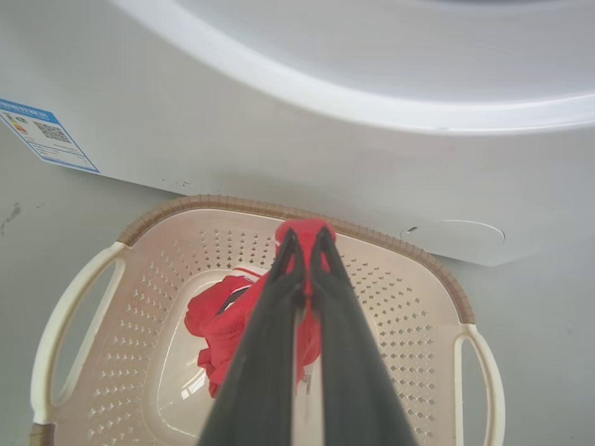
Question: I'd like the distance from the camera to the basket located at (180, 254).
Answer: 316 mm

Question: How much more remote from the camera is point (491, 235) than point (161, 111)?
Answer: 84 mm

Question: From this vantage point, how far off is point (437, 64)?
Answer: 186 mm

Question: Between point (386, 193) and point (546, 191), what's the distance?
Answer: 136 mm

Question: Range to point (386, 193)?
Answer: 295 mm

Question: Tell me how far it is between point (437, 64) and the basket located at (180, 254).
Answer: 279 mm

